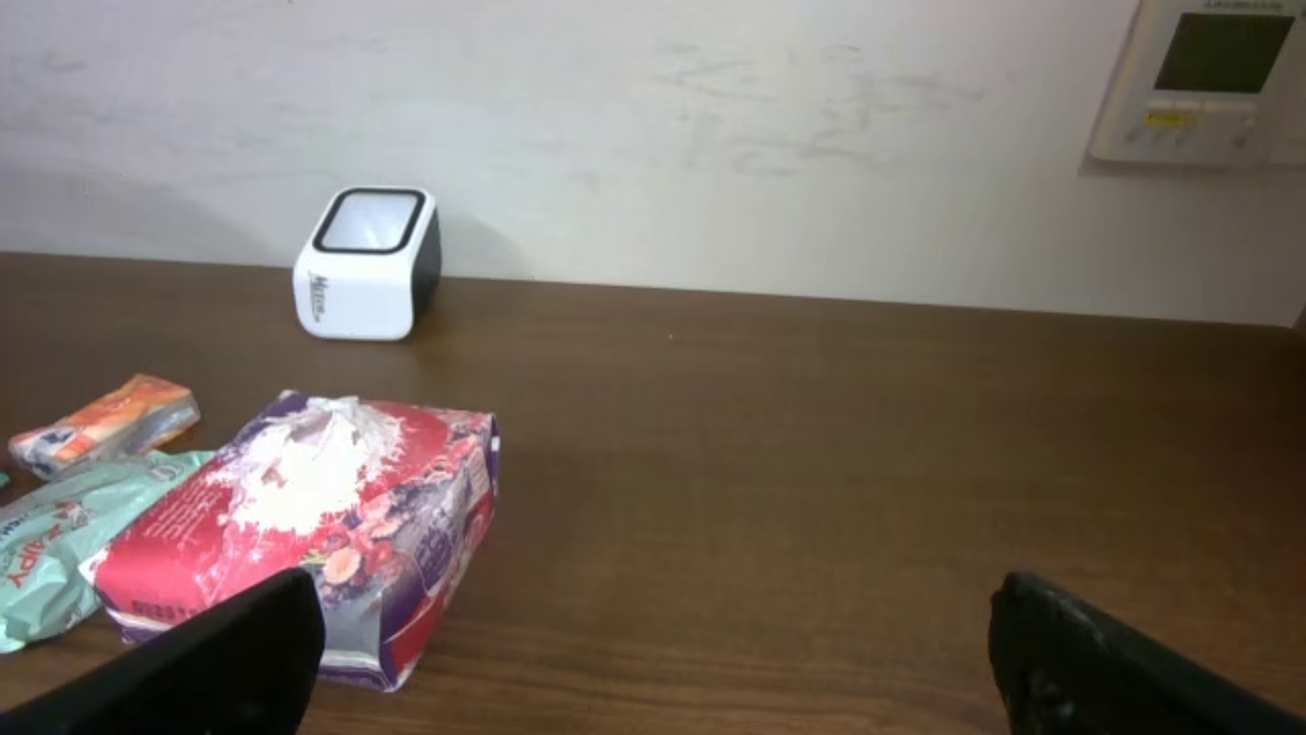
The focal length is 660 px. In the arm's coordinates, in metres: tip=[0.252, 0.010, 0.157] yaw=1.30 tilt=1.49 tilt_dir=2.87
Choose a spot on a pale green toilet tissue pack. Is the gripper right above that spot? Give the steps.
Pale green toilet tissue pack: at (66, 519)
Spot straight below the gripper: below the picture
Gap right in the picture ~ -0.254 m
Gap up in the picture ~ 0.152 m
Picture right, in the arm's axes = (cos(yaw), sin(yaw)) = (cos(1.30), sin(1.30)) = (0.267, 0.964)
Picture up, in the arm's axes = (-sin(yaw), cos(yaw)) = (-0.964, 0.267)
Move = gap right * picture right + gap up * picture up = -0.254 * (0.267, 0.964) + 0.152 * (-0.964, 0.267) = (-0.214, -0.204) m
Target = tip + move = (0.252, 0.010) + (-0.214, -0.204) = (0.038, -0.194) m
Distance to move = sqrt((-0.214)**2 + (-0.204)**2) = 0.296 m
Lined up (within 0.02 m)? 0.296 >= 0.02, so no
